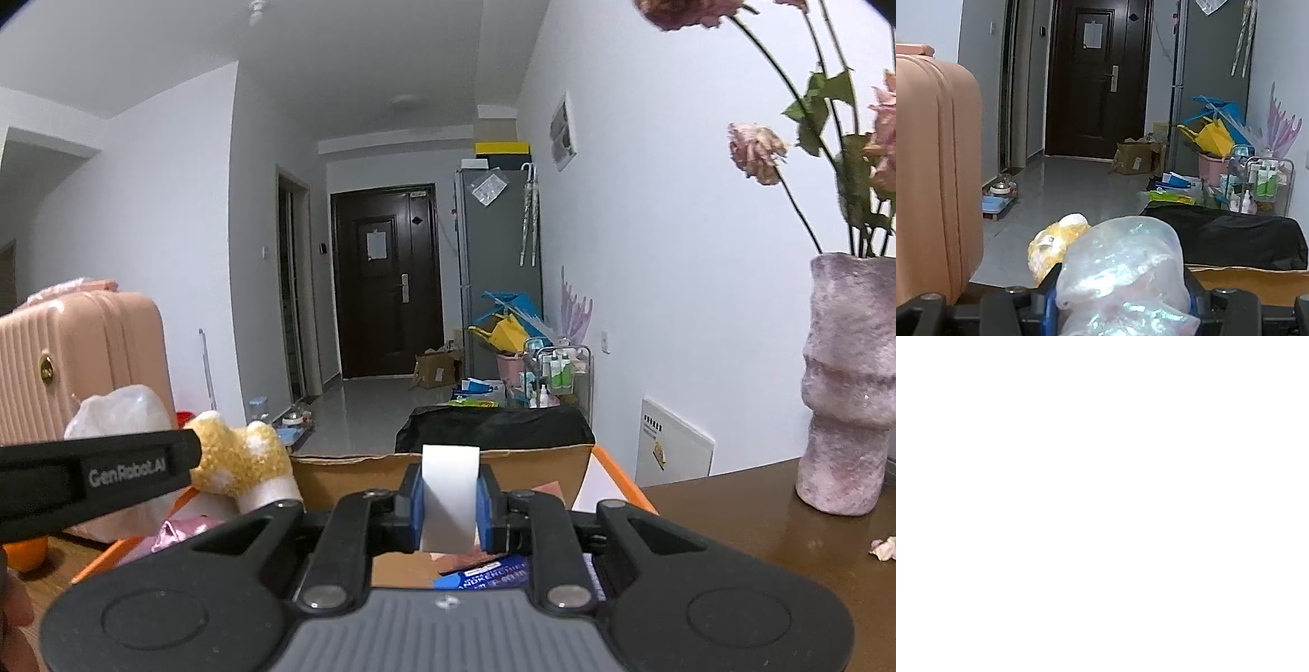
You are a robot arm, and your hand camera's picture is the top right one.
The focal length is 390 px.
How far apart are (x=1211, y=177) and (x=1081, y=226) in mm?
2264

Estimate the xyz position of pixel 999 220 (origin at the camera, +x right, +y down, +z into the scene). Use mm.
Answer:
(-702, 357, 2576)

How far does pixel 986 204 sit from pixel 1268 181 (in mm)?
1818

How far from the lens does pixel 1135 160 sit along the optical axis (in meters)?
4.02

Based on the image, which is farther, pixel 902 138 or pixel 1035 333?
pixel 902 138

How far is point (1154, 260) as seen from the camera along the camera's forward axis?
0.375 feet

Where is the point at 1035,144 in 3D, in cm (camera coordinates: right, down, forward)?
(-76.6, -27.7, 445.5)

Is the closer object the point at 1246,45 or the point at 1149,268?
the point at 1149,268

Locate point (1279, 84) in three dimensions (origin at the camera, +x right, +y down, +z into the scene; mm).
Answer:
(995, -479, 2001)

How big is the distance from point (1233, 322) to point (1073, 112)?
4.57 meters

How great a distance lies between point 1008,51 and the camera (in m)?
3.40

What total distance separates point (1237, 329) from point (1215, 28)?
9.231 ft

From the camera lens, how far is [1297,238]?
3.025 feet

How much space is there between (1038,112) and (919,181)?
13.485 feet

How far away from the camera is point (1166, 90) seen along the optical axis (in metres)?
4.43

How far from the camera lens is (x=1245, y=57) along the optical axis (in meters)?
2.60

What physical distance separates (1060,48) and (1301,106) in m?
3.31

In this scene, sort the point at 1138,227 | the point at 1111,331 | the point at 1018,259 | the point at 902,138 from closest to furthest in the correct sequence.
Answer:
the point at 1111,331 < the point at 1138,227 < the point at 902,138 < the point at 1018,259

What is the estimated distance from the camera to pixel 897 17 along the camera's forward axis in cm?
231.2

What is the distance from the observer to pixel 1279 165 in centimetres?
170.1

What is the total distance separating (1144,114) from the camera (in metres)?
4.51

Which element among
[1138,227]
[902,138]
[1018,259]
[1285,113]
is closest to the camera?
[1138,227]

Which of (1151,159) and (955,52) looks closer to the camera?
(955,52)
